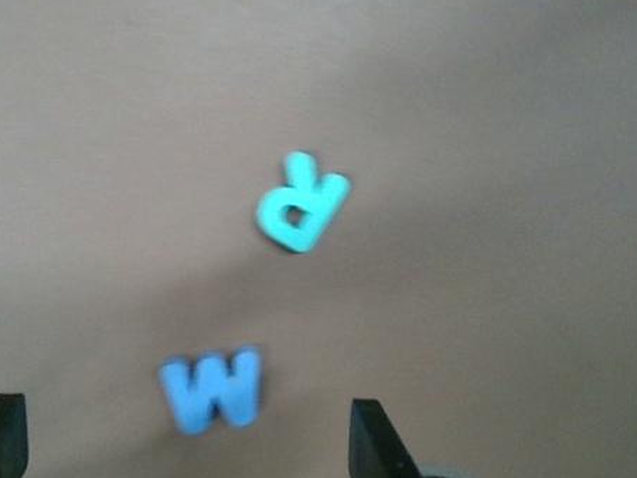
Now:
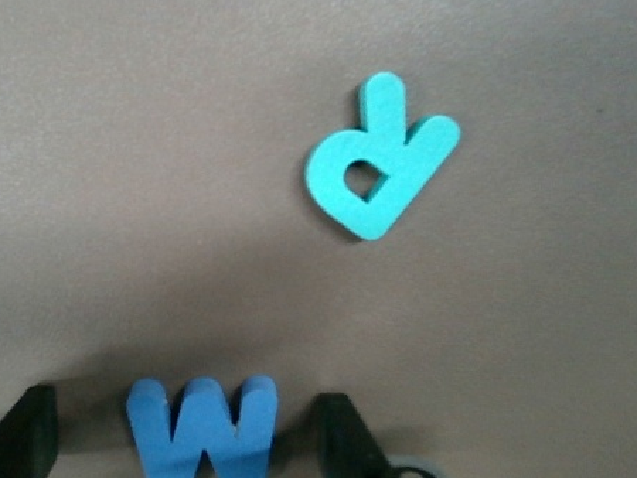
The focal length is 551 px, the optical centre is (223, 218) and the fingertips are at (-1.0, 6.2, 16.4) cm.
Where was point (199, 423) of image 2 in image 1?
[209, 379]
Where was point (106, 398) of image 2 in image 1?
[144, 367]
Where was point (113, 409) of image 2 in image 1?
[149, 377]
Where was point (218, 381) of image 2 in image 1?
[219, 351]
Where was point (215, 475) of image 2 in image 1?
[222, 414]
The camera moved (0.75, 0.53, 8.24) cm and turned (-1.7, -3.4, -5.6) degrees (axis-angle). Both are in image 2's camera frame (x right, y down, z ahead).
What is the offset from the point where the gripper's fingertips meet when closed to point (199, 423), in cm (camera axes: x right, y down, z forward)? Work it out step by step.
Same point in image 1: (209, 379)
Lens distortion: small
Without the rotation = (209, 379) rotated by (1.7, 3.4, 5.6) degrees = (227, 361)
Disparity in y = 361 - 423 = -62 px
Pixels from centre = 361 - 218 = 143 px
Depth = (focal length * move down - pixels from centre * move ahead) / disparity = (551 * 0.53 - 143 * 8.24) / (-62) = (292.03 - 1178.32) / (-62) = -886.29 / (-62) = 14.3 cm
Right of the camera = (x - centre x) * depth / focal length = (199 - 223) * 14.3 / 551 = -0.6 cm
Down from the camera = (y - centre y) * depth / focal length = (423 - 218) * 14.3 / 551 = 5.3 cm
From the fingertips = (right, down, depth) - fingertips = (-0.6, 5.3, 14.3) - (-1.0, 6.2, 16.4) = (0.4, -0.9, -2.1) cm
If I closed now, would that point be between the fingertips? maybe
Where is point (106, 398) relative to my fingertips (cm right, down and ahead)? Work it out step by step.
Same point in image 1: (144, 367)
Lens distortion: small
Without the rotation = (144, 367) rotated by (1.7, 3.4, 5.6) degrees = (164, 342)
Disparity in x = 164 - 106 = 58 px
Pixels from centre = 164 - 223 = -59 px
Depth = (focal length * move right - pixels from centre * move ahead) / disparity = (551 * 0.75 - (-59) * 8.24) / 58 = (413.25 - (-486.16)) / 58 = 899.41 / 58 = 15.5 cm
Right of the camera = (x - centre x) * depth / focal length = (106 - 223) * 15.5 / 551 = -3.3 cm
Down from the camera = (y - centre y) * depth / focal length = (398 - 218) * 15.5 / 551 = 5.1 cm
From the fingertips = (right, down, depth) - fingertips = (-3.3, 5.1, 15.5) - (-1.0, 6.2, 16.4) = (-2.3, -1.1, -0.9) cm
If I closed now, would that point be between the fingertips? maybe
